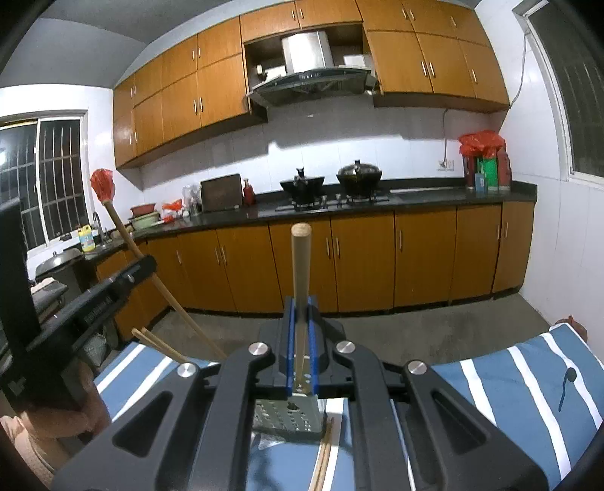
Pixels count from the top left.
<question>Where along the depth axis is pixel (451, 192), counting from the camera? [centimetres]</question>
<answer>142.8 cm</answer>
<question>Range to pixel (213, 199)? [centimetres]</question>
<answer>200.7 cm</answer>
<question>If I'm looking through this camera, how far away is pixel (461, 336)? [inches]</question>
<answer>43.8 in</answer>
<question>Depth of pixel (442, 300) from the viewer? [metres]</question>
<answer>1.394 m</answer>
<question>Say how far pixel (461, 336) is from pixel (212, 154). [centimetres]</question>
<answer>246.7 cm</answer>
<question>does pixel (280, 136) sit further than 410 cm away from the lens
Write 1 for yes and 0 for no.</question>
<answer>0</answer>
